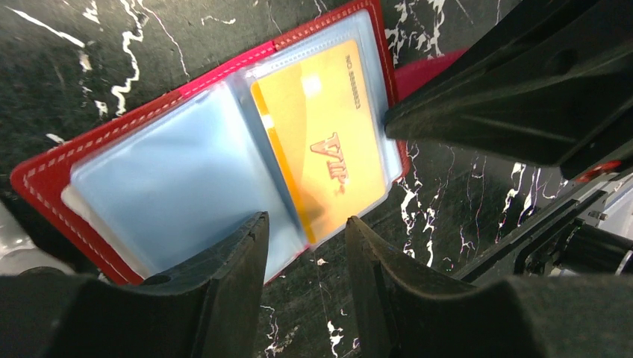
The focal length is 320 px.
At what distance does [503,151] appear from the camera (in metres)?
0.15

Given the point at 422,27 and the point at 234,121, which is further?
the point at 422,27

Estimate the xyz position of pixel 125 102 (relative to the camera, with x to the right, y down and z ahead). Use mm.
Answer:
(-66, -28, 114)

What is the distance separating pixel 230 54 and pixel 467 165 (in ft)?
0.64

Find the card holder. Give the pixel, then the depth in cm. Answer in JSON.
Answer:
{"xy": [180, 172], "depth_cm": 12.3}

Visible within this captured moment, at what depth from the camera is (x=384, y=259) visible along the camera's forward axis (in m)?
0.09

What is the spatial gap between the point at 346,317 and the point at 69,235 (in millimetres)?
177

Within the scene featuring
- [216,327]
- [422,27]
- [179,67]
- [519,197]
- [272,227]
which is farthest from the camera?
[519,197]

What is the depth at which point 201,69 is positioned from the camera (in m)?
0.12

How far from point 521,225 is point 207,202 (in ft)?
1.10

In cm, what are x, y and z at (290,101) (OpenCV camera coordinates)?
(-0.8, -3.4, 13.8)

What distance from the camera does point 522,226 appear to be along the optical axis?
33.9 centimetres

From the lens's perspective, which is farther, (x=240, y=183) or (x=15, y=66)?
(x=240, y=183)

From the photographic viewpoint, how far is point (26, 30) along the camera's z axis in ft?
0.31

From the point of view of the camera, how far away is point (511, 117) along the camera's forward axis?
0.14 meters

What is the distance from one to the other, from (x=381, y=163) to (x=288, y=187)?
0.06 m

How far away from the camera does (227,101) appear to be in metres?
0.13

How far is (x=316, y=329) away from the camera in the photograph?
212 millimetres
